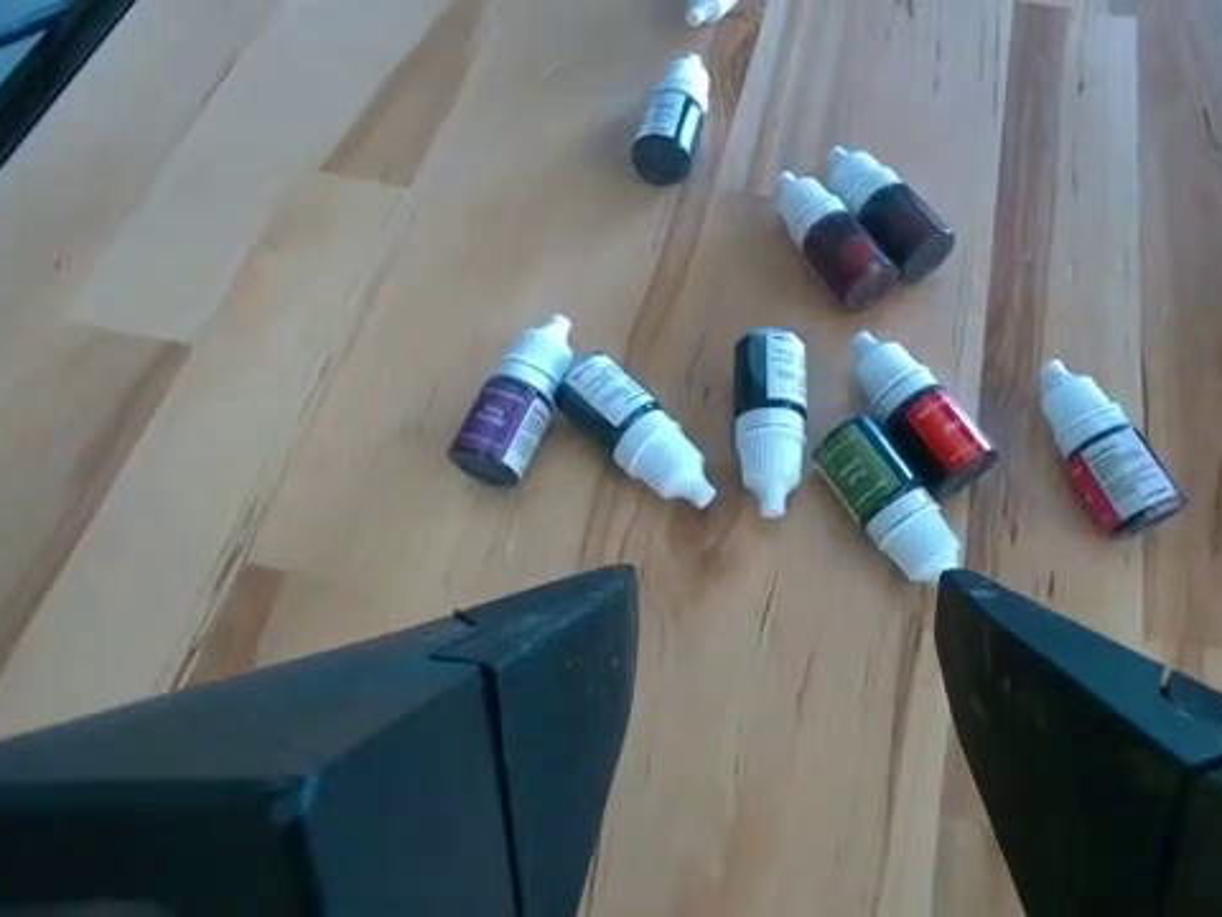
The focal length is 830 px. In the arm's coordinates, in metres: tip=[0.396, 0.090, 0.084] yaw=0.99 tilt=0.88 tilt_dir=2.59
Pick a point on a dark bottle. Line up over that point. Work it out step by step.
Dark bottle: pixel (912, 233)
Where the gripper would land: (780, 737)
Offset right in the picture ≈ 0.041 m
Offset up in the picture ≈ 0.133 m
Picture right, in the arm's axes = (cos(yaw), sin(yaw)) = (cos(0.99), sin(0.99)) = (0.549, 0.836)
Picture up, in the arm's axes = (-sin(yaw), cos(yaw)) = (-0.836, 0.549)
Move = offset right × picture right + offset up × picture up = 0.041 × (0.549, 0.836) + 0.133 × (-0.836, 0.549) = (-0.089, 0.107) m
New position = tip + move = (0.396, 0.090) + (-0.089, 0.107) = (0.307, 0.197) m
Length of the move = √((-0.089)² + 0.107²) = 0.139 m
Lined up already (within 0.02 m)? 0.139 ≥ 0.02, so no
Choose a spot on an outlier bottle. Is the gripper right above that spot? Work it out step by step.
Outlier bottle: pixel (607, 403)
Where the gripper would land: (780, 737)
Offset right in the picture ≈ -0.041 m
Offset up in the picture ≈ 0.076 m
Picture right, in the arm's axes = (cos(yaw), sin(yaw)) = (cos(0.99), sin(0.99)) = (0.549, 0.836)
Picture up, in the arm's axes = (-sin(yaw), cos(yaw)) = (-0.836, 0.549)
Move = offset right × picture right + offset up × picture up = -0.041 × (0.549, 0.836) + 0.076 × (-0.836, 0.549) = (-0.086, 0.007) m
New position = tip + move = (0.396, 0.090) + (-0.086, 0.007) = (0.310, 0.097) m
Length of the move = √((-0.086)² + 0.007²) = 0.086 m
Lined up (within 0.02 m)? 0.086 ≥ 0.02, so no
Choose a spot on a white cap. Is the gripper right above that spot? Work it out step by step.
White cap: pixel (1080, 411)
Where the gripper would land: (780, 737)
Offset right in the picture ≈ 0.077 m
Offset up in the picture ≈ 0.076 m
Picture right, in the arm's axes = (cos(yaw), sin(yaw)) = (cos(0.99), sin(0.99)) = (0.549, 0.836)
Picture up, in the arm's axes = (-sin(yaw), cos(yaw)) = (-0.836, 0.549)
Move = offset right × picture right + offset up × picture up = 0.077 × (0.549, 0.836) + 0.076 × (-0.836, 0.549) = (-0.021, 0.106) m
New position = tip + move = (0.396, 0.090) + (-0.021, 0.106) = (0.375, 0.196) m
Length of the move = √((-0.021)² + 0.106²) = 0.108 m
Lined up (within 0.02 m)? 0.108 ≥ 0.02, so no
